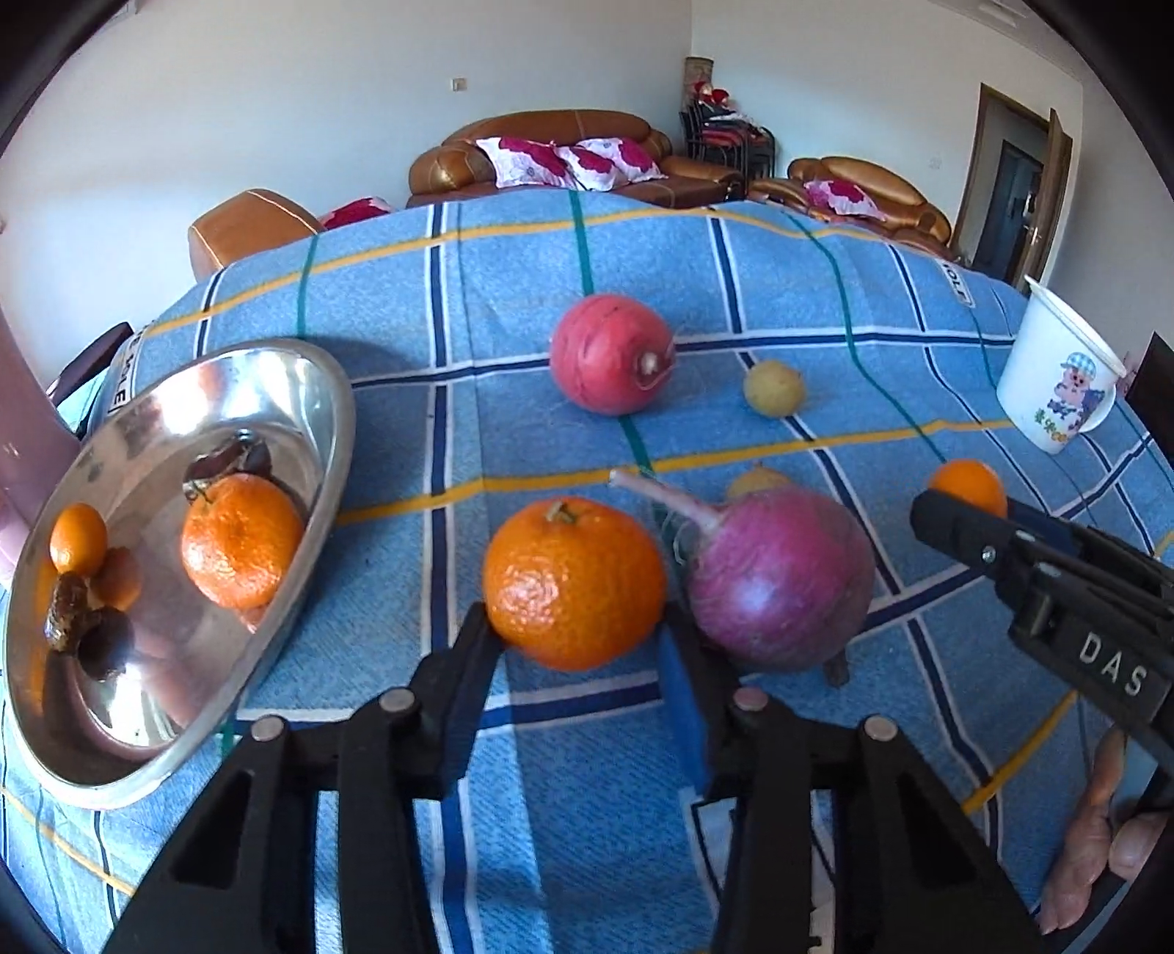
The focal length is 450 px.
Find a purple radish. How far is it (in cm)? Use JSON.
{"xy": [782, 580], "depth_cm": 8.6}
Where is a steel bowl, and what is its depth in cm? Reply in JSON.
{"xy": [323, 412], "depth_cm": 15.4}
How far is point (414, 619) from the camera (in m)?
0.128
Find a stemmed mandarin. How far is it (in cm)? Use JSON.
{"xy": [574, 584], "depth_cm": 9.5}
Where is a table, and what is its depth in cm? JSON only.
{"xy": [734, 279], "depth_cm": 21.2}
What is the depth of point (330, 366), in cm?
15.8
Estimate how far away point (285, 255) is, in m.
0.198
